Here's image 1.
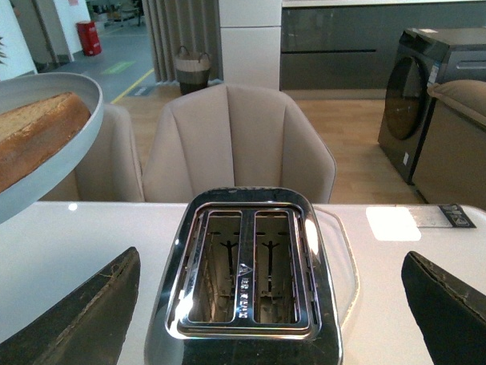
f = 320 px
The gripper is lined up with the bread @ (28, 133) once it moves 4.9 in left and 0.4 in up.
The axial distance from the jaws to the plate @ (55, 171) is 3.4 in.
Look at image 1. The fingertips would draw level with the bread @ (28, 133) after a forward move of 3.4 in.
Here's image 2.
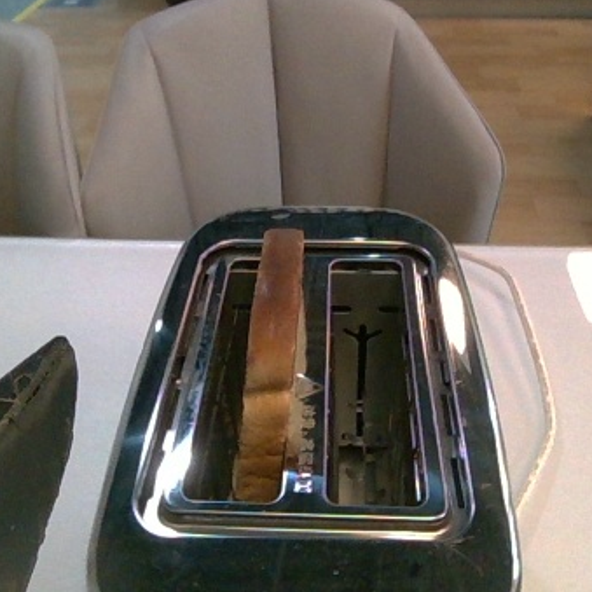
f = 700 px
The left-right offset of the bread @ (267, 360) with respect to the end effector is 0.9 in left.
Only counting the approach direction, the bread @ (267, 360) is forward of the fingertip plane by 5.3 in.
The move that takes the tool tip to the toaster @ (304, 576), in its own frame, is 0.3 in left, 5.7 in down and 2.3 in forward.
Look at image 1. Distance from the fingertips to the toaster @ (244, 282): 7.5 in.
